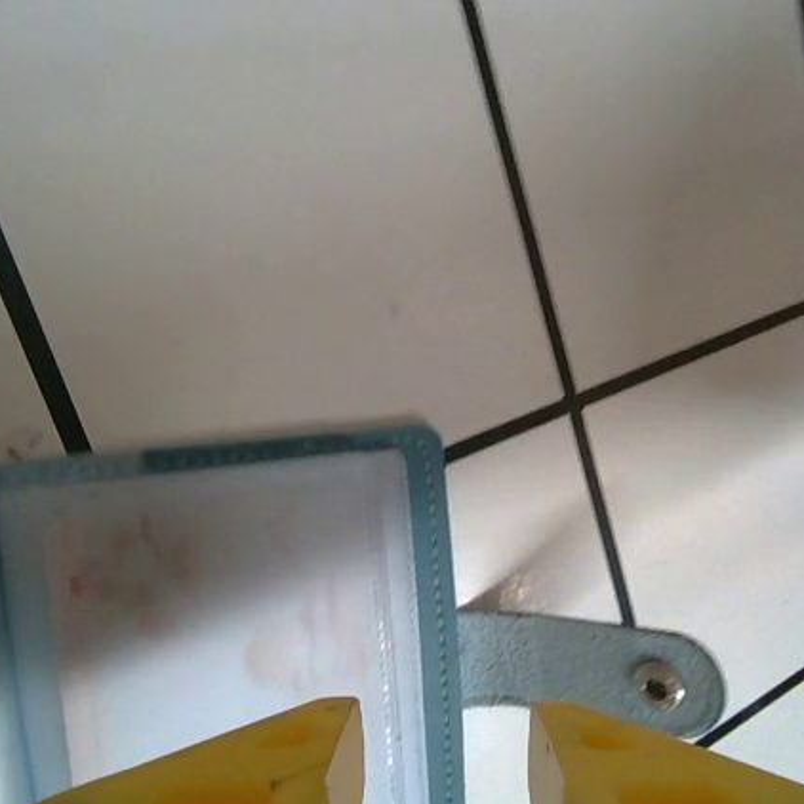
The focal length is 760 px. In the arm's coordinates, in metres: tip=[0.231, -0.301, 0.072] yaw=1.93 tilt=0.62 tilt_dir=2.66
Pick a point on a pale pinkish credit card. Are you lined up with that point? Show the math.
Pale pinkish credit card: pixel (210, 629)
Where the gripper would land, going straight down: (303, 622)
Error right in the image ≈ -0.017 m
Error up in the image ≈ 0.001 m
Image right, in the arm's axes = (cos(yaw), sin(yaw)) = (cos(1.93), sin(1.93)) = (-0.352, 0.936)
Image up, in the arm's axes = (-sin(yaw), cos(yaw)) = (-0.936, -0.352)
Move = error right × image right + error up × image up = -0.017 × (-0.352, 0.936) + 0.001 × (-0.936, -0.352) = (0.005, -0.016) m
New position = tip + move = (0.231, -0.301) + (0.005, -0.016) = (0.236, -0.317) m
Distance to move = √(0.005² + (-0.016)²) = 0.017 m
Lined up (within 0.02 m)? 0.017 < 0.02, so yes
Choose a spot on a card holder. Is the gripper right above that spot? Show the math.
Card holder: pixel (431, 574)
Where the gripper would land, going straight down: (303, 622)
Error right in the image ≈ 0.027 m
Error up in the image ≈ 0.007 m
Image right, in the arm's axes = (cos(yaw), sin(yaw)) = (cos(1.93), sin(1.93)) = (-0.352, 0.936)
Image up, in the arm's axes = (-sin(yaw), cos(yaw)) = (-0.936, -0.352)
Move = error right × image right + error up × image up = 0.027 × (-0.352, 0.936) + 0.007 × (-0.936, -0.352) = (-0.016, 0.023) m
New position = tip + move = (0.231, -0.301) + (-0.016, 0.023) = (0.215, -0.278) m
Distance to move = √((-0.016)² + 0.023²) = 0.028 m
Lined up (within 0.02 m)? 0.028 ≥ 0.02, so no
